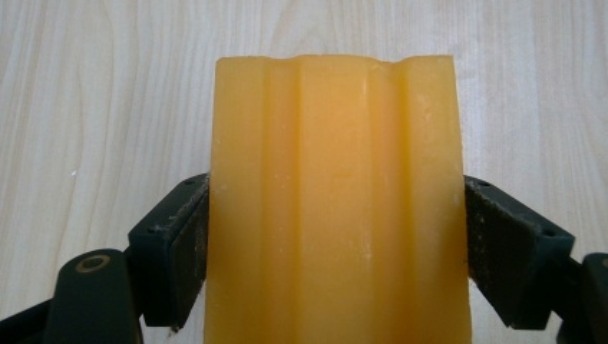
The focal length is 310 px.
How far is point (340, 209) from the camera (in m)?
0.074
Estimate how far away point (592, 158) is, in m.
0.170
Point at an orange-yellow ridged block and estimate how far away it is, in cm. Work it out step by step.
Position in the image: (336, 263)
Endpoints: (211, 199), (463, 199)
Size in the image = 463 - 211 = 252 px
Real size ≈ 6.2 cm
Distance from the camera = focal length × real size / size in the image = 310 × 6.2 / 252 = 7.6 cm
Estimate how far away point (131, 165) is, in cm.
17.8
